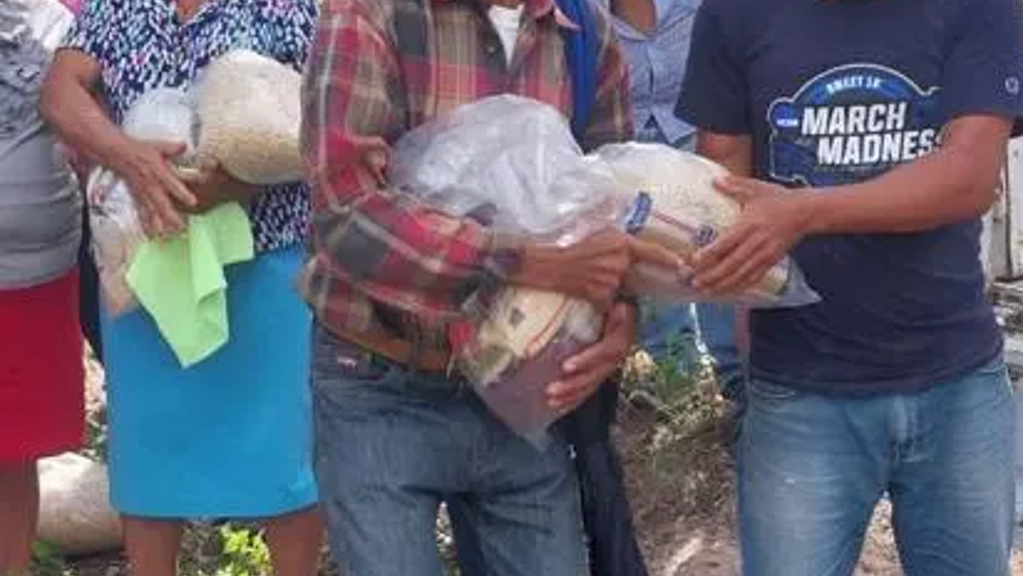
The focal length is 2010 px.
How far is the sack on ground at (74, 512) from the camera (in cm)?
527.3
